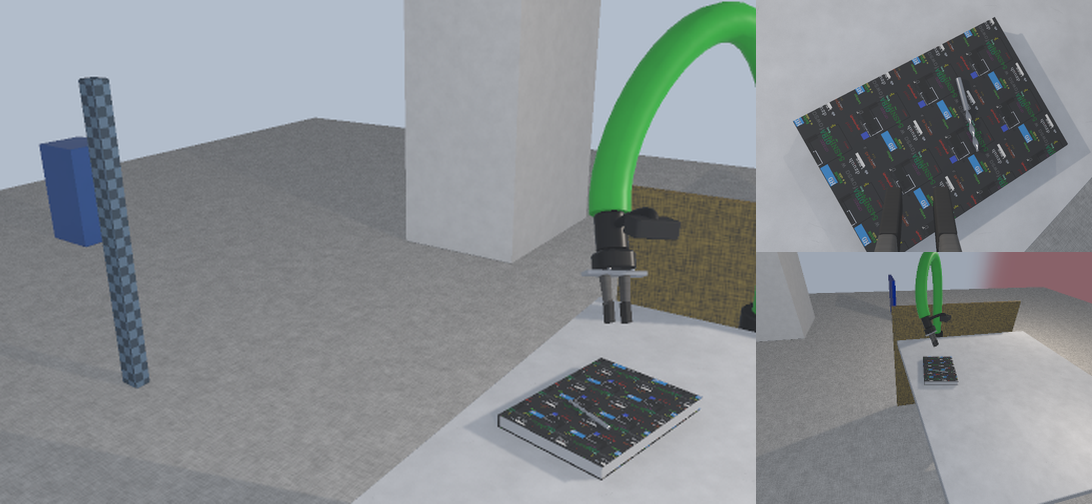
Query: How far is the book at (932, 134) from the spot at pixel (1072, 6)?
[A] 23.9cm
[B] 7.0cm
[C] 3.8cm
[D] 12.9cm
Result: A
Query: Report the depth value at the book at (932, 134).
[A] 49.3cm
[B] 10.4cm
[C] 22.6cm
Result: C
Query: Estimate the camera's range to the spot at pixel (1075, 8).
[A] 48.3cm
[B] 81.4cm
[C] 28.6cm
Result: C
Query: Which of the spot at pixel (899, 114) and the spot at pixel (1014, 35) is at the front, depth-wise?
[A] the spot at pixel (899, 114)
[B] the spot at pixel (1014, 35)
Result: A
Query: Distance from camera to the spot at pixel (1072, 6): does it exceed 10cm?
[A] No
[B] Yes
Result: B
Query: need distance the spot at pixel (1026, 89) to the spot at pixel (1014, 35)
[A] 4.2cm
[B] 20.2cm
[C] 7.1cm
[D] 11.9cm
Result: C
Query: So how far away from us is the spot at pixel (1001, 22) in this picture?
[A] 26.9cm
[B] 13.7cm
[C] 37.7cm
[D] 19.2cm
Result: A
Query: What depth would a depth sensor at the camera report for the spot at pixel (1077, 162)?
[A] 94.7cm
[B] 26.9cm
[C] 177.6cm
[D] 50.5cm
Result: B
